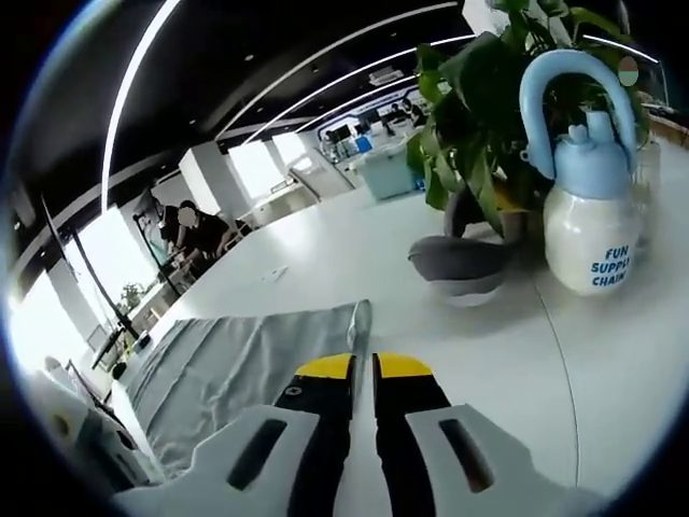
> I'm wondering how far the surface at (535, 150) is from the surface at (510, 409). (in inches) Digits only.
7.7
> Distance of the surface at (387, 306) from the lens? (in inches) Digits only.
10.4
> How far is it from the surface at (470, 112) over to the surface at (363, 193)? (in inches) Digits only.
26.7
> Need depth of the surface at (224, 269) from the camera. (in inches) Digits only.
31.5
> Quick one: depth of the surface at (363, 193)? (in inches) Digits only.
32.1
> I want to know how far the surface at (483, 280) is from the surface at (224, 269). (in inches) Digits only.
35.2
